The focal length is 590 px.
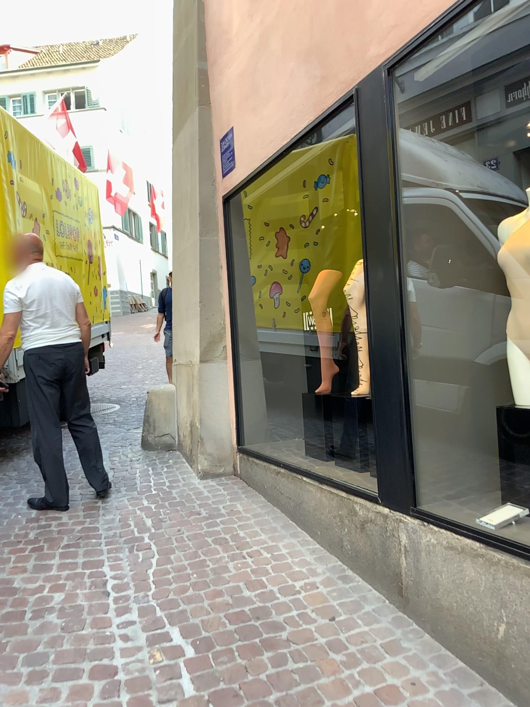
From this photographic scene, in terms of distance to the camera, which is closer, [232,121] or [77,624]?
[77,624]

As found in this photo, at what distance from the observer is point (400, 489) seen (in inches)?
95.0

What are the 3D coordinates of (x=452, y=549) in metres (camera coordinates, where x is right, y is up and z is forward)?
(0.67, -0.72, 2.12)

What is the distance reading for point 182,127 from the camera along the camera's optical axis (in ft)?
14.2

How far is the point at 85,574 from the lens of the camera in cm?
279

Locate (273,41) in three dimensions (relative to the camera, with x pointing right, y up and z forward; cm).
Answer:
(4, 172, 327)

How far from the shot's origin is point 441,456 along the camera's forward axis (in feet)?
7.97

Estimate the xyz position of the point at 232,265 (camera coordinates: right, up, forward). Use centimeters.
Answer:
(-25, 62, 424)

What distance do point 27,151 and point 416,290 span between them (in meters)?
3.86

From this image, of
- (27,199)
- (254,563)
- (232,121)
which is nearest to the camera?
(254,563)

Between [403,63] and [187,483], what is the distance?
9.41 ft

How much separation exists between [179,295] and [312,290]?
1.31 meters

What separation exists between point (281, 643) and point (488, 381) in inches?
54.7

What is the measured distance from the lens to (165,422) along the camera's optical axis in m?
4.72

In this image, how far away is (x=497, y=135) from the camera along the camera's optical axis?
8.33 feet

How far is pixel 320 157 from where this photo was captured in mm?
3486

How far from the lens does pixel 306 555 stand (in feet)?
9.65

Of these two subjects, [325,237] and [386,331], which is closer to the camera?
[386,331]

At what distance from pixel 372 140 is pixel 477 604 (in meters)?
1.81

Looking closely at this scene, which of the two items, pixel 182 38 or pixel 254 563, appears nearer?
pixel 254 563

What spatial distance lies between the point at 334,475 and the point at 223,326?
5.21 ft

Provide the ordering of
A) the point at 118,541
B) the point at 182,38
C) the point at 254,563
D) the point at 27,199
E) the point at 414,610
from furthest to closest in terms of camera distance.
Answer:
the point at 27,199, the point at 182,38, the point at 118,541, the point at 254,563, the point at 414,610

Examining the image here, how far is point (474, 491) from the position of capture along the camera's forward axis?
2473 mm
